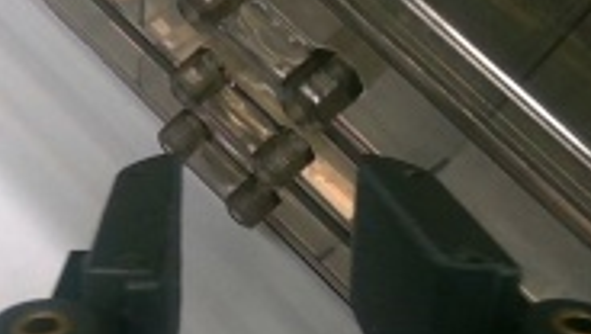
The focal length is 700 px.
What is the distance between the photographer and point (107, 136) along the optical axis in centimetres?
19.8

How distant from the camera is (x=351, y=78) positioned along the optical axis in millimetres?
100

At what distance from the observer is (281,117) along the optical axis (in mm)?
137

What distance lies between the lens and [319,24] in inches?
3.79

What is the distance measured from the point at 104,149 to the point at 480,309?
0.466 feet

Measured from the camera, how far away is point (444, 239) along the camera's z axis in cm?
8.1

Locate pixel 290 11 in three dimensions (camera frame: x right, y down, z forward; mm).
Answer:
(-1, -22, 99)

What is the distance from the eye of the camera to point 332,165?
138 millimetres

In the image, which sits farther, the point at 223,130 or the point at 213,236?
the point at 213,236

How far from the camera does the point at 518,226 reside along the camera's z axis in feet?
0.325

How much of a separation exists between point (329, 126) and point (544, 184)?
0.131 feet

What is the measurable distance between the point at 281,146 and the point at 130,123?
0.073m

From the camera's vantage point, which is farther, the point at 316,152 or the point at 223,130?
the point at 223,130

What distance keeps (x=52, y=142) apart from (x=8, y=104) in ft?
0.059

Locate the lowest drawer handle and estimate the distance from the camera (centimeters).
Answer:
[220, 168], 18.1 centimeters

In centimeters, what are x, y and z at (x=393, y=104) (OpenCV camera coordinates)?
(1.3, -0.9, 9.9)

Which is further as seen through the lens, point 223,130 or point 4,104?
point 4,104

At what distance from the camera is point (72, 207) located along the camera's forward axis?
18.9 cm
